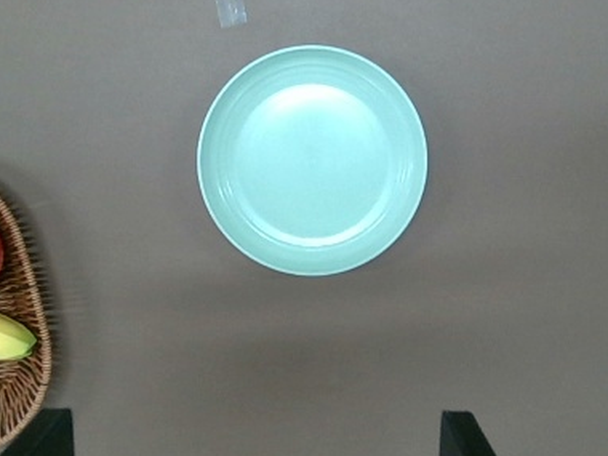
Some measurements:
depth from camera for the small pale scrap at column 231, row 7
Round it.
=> 21 inches
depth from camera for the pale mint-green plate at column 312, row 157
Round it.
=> 22 inches
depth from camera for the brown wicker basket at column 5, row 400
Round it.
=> 23 inches
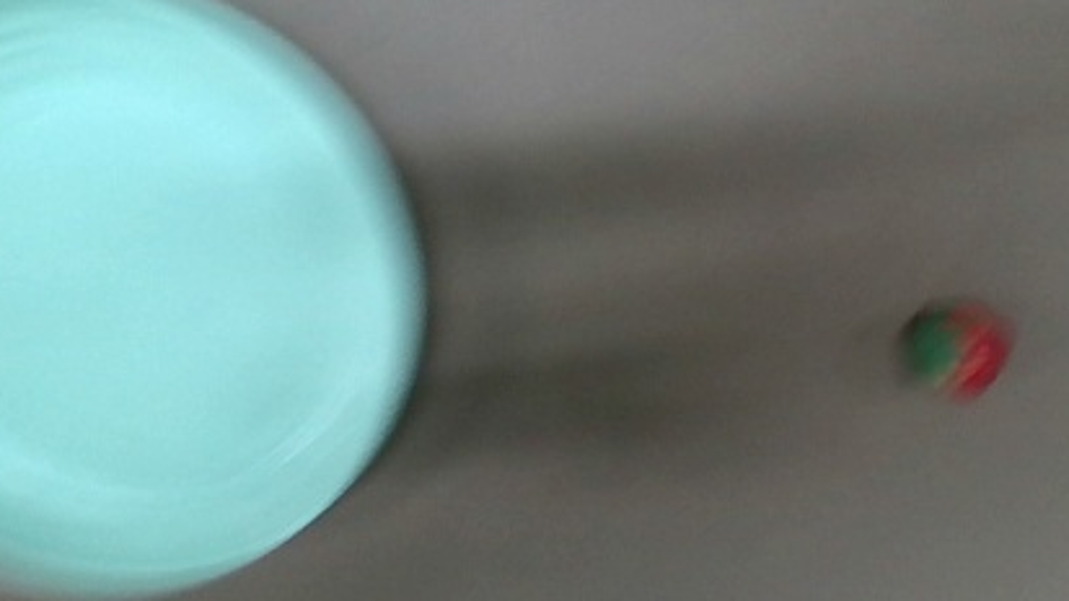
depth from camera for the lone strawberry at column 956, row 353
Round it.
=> 14 inches
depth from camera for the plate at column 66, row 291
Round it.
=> 13 inches
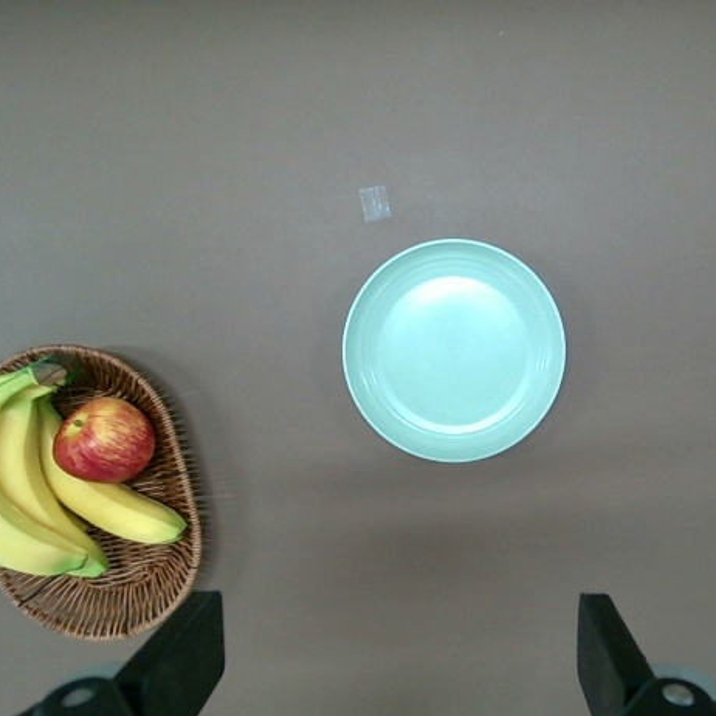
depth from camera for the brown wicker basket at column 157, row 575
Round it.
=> 23 inches
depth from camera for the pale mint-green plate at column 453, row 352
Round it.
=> 22 inches
